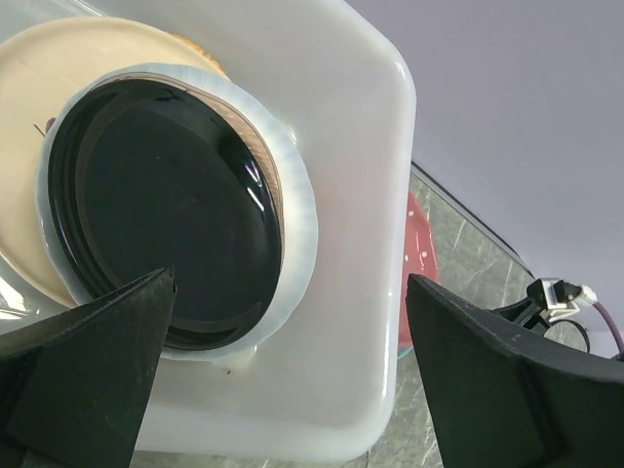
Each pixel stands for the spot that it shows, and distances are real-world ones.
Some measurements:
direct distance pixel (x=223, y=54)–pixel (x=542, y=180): 417 mm
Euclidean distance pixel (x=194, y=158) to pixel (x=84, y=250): 89 mm
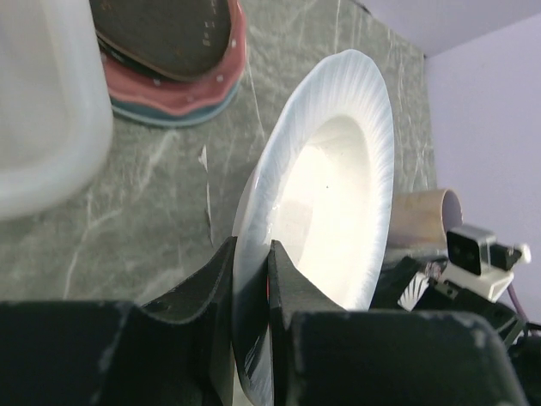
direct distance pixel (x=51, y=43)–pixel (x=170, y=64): 145 mm
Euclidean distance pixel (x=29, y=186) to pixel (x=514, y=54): 849 mm
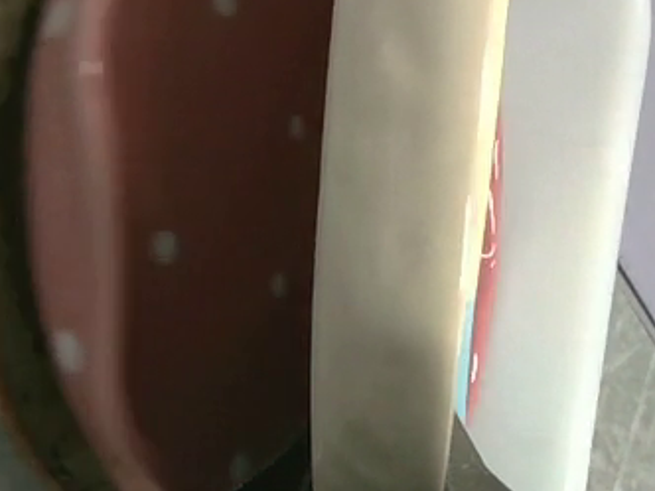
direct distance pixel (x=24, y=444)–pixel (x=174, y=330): 36 mm
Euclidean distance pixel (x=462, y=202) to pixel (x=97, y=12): 73 mm
